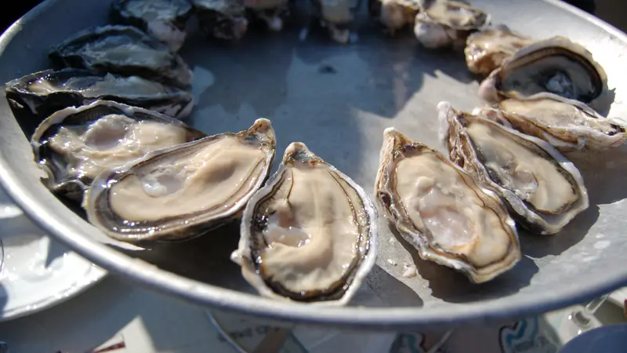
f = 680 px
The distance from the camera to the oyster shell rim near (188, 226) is 291 millimetres.
